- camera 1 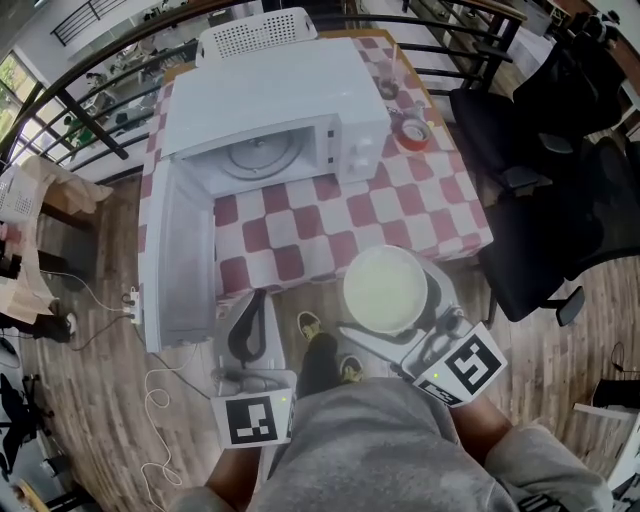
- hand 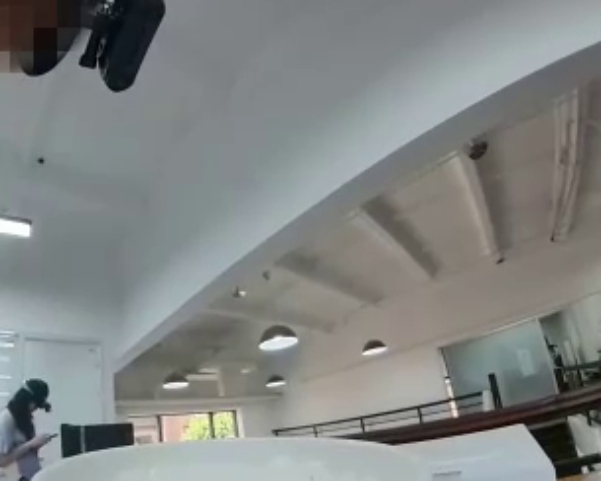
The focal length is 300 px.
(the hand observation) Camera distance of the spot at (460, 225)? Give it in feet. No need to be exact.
About 17 ft
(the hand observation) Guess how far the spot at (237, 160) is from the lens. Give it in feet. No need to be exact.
About 8 ft
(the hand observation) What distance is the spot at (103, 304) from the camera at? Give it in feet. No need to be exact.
About 11 ft
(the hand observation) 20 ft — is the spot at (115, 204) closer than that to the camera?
Yes
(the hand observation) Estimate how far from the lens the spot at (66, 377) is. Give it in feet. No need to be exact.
About 8 ft
